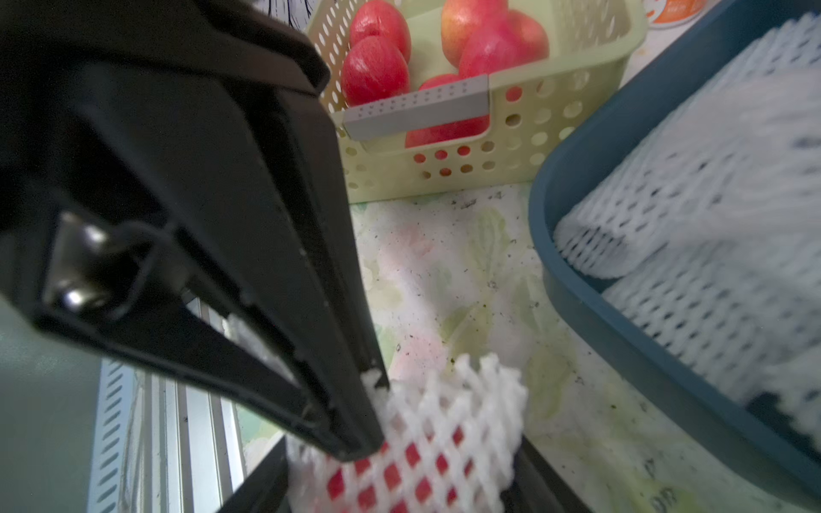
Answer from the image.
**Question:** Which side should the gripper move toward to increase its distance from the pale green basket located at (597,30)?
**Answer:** left

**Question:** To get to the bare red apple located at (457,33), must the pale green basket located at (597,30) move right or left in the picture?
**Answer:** left

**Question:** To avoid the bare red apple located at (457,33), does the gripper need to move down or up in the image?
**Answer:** down

